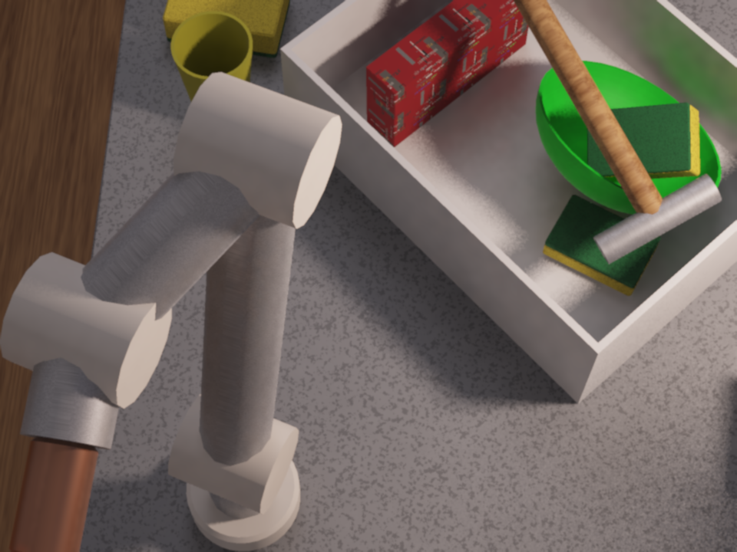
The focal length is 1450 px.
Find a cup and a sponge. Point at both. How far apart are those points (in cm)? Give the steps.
Cup: at (211, 48), depth ~ 138.8 cm
Sponge: at (656, 140), depth ~ 129.6 cm
Gap in the image plane ~ 41.7 cm
Depth gap = 138.8 - 129.6 = 9.2 cm
Total distance = sqrt(gap in the image plane**2 + depth gap**2) = sqrt(41.7**2 + 9.2**2) = 42.7 cm
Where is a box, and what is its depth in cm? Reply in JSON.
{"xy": [440, 64], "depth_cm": 134.5}
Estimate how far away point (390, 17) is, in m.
1.413
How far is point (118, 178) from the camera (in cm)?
139.5
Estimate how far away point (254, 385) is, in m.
1.032
